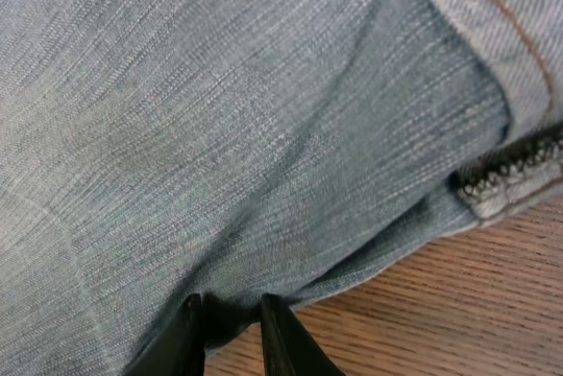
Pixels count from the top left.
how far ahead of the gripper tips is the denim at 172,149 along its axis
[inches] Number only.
1.2

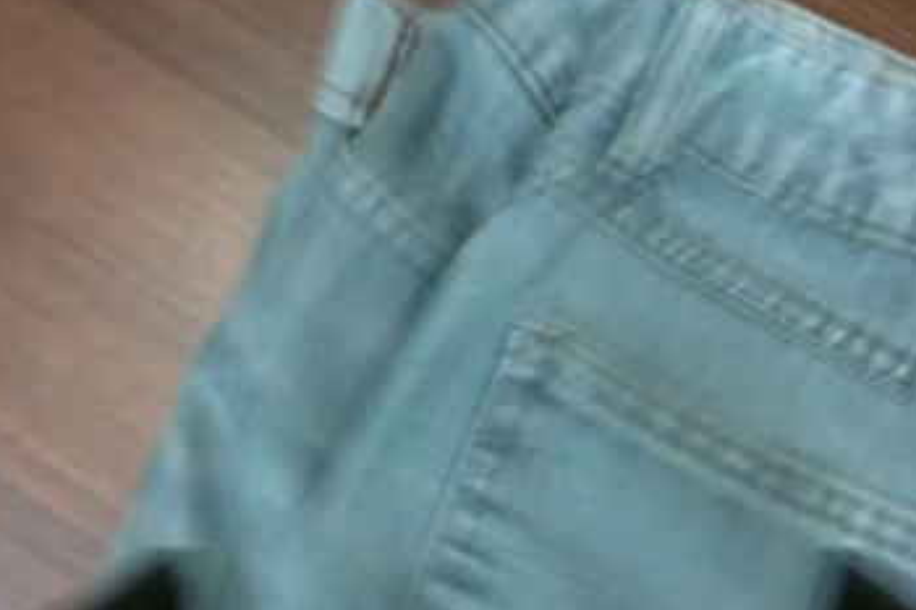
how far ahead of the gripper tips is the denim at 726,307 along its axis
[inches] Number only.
5.2

